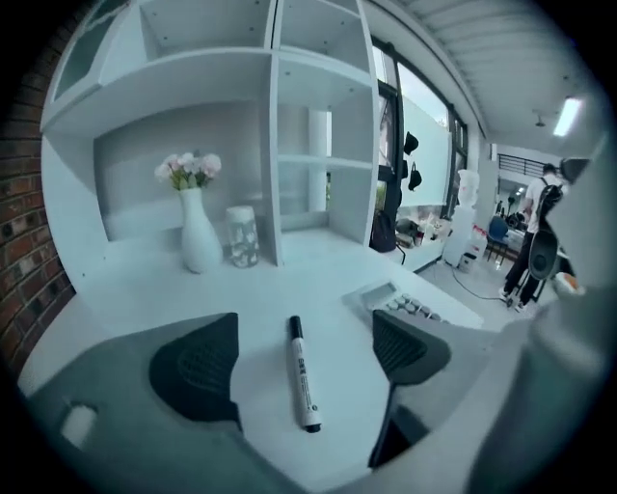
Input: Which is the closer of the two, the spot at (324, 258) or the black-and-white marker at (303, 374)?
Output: black-and-white marker at (303, 374)
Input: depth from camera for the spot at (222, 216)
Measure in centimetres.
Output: 53.0
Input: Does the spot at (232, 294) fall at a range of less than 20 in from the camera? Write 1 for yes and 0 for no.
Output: 1
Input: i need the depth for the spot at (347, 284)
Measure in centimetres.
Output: 28.8
